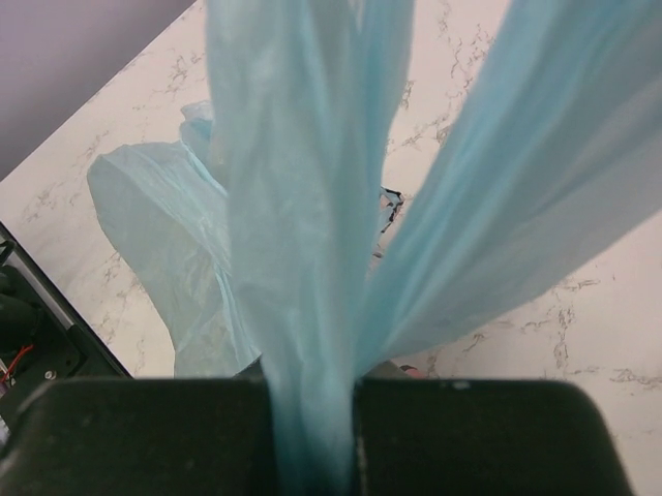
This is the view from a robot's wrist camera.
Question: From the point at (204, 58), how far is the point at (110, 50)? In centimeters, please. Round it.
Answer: 20

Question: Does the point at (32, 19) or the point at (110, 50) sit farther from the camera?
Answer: point at (110, 50)

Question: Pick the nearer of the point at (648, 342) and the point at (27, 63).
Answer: point at (648, 342)

